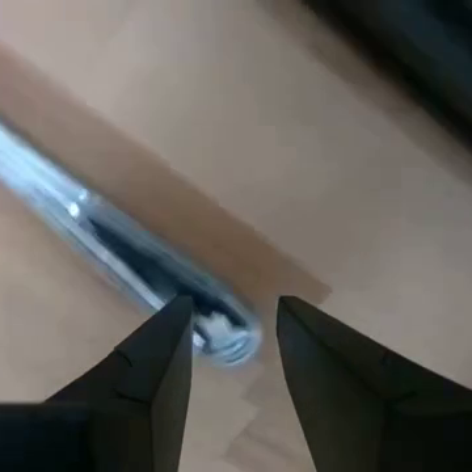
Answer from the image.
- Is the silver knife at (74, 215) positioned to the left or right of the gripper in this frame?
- Left.
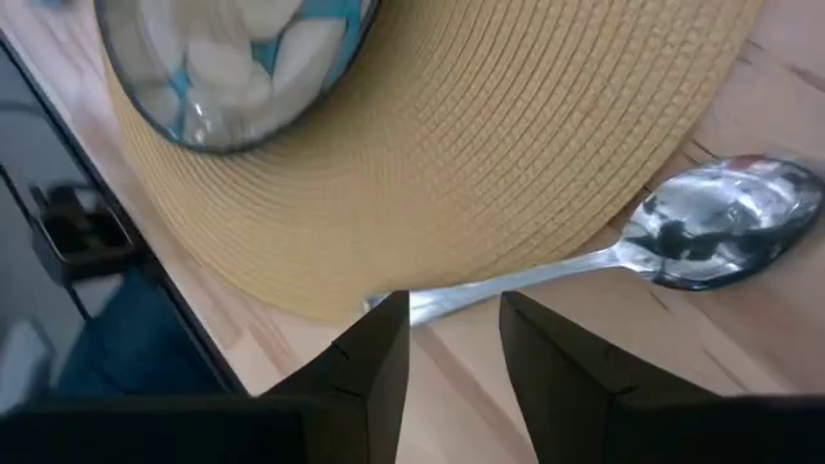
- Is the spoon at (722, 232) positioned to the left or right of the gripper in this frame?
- Right.
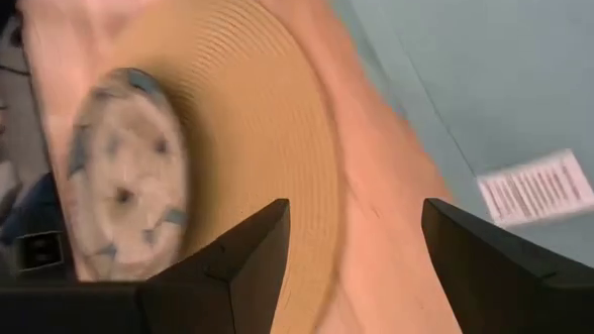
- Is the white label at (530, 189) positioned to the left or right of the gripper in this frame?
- Right.
